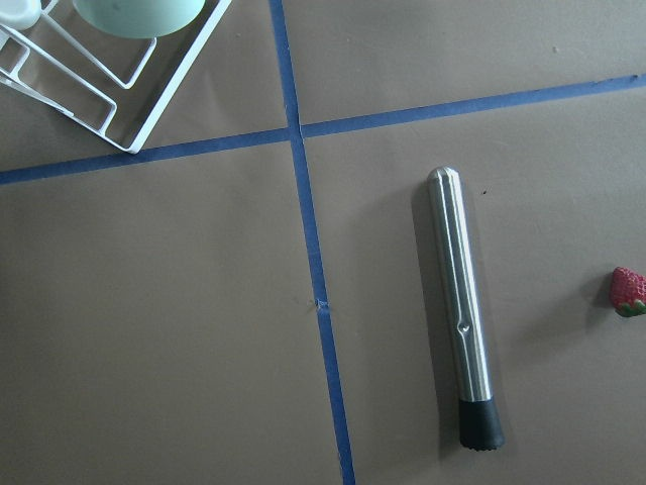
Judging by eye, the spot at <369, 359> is 360 mm from the camera.
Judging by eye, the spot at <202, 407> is 359 mm from the camera.
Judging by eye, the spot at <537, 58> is 357 mm from the camera.
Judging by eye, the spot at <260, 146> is 357 mm from the camera.
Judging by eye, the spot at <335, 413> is 361 mm from the camera.
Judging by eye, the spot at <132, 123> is 353 mm from the camera.
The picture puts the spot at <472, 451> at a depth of 362 mm.
